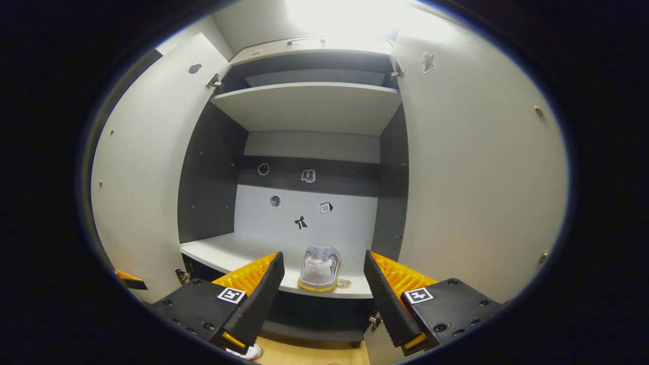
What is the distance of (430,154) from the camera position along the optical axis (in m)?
0.184

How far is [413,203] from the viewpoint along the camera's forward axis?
0.751 feet

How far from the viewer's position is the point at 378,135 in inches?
19.79

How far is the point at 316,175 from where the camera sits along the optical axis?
50.9 cm

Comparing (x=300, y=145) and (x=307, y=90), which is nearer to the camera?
(x=307, y=90)

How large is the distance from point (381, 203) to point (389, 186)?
0.276ft

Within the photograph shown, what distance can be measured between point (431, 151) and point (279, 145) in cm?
47.3

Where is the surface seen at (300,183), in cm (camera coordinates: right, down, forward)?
(-8.0, -1.0, 50.9)

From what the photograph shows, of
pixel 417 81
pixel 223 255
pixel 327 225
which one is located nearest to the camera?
pixel 417 81

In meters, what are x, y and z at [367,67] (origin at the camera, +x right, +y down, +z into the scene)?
(0.118, -0.384, 0.330)

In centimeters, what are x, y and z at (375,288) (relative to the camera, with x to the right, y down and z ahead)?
(3.8, 8.8, 9.5)

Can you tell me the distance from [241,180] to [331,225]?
358 millimetres

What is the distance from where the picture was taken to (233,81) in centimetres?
33.6

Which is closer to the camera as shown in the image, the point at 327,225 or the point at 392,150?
the point at 392,150

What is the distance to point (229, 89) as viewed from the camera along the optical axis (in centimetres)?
33.4

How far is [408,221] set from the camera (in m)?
0.236

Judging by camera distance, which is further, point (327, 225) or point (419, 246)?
point (327, 225)

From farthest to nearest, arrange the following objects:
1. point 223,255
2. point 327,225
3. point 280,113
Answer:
point 327,225 > point 280,113 > point 223,255

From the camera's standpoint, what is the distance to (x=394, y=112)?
0.347 metres

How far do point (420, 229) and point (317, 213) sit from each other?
0.342 metres

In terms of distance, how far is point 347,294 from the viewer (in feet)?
0.713

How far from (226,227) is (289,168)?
321 mm

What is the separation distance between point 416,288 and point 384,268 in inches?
1.48
